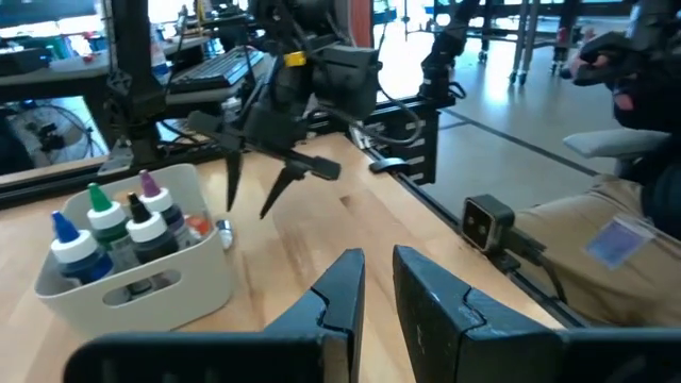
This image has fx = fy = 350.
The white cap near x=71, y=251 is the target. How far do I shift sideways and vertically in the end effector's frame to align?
Left 0.221 metres, then down 0.076 metres
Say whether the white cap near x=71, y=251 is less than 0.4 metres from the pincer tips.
Yes
